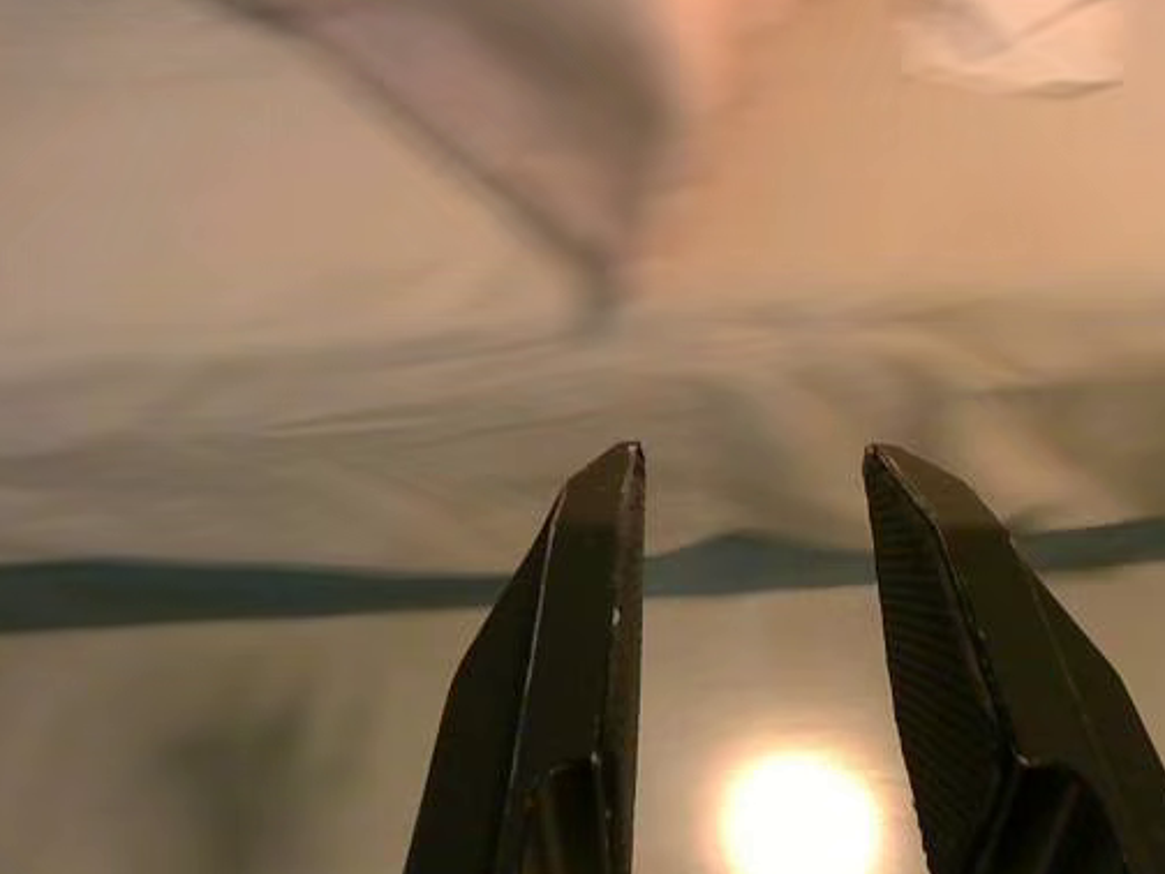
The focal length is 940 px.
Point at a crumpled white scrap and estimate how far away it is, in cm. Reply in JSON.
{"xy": [1022, 28], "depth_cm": 44.4}
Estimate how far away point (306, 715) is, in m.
0.796
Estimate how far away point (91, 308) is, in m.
0.384
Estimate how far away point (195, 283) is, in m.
0.385
